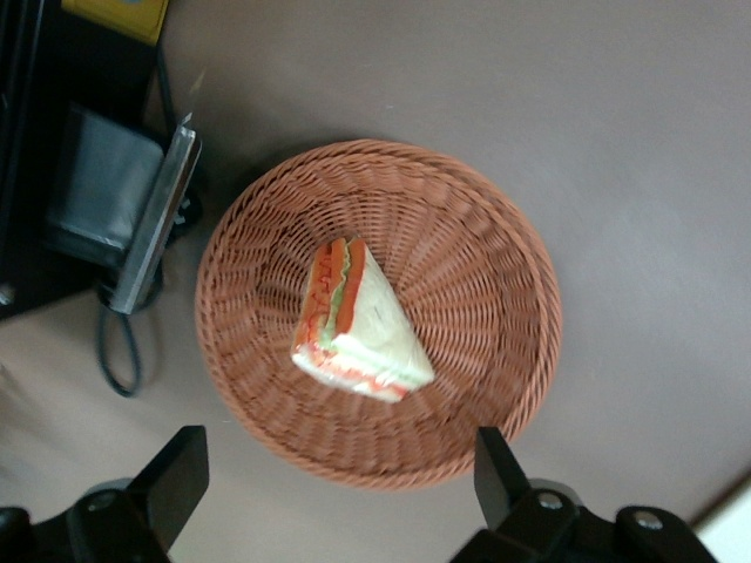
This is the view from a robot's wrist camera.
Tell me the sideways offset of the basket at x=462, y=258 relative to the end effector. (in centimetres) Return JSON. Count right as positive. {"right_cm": 8.3}
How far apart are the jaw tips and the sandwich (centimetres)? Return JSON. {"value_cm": 12.6}
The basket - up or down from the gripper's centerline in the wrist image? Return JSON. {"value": "up"}
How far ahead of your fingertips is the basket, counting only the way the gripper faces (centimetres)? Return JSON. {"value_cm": 22.4}
